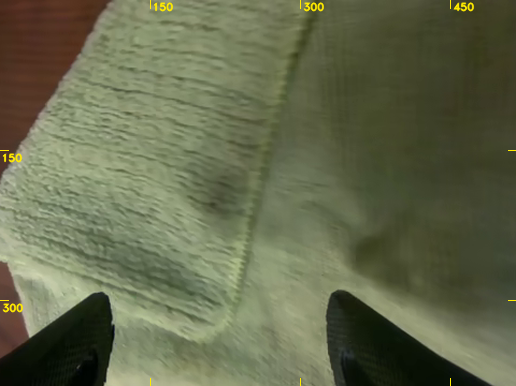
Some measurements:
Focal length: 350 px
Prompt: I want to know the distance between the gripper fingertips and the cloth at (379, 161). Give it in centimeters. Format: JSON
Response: {"result_cm": 6}

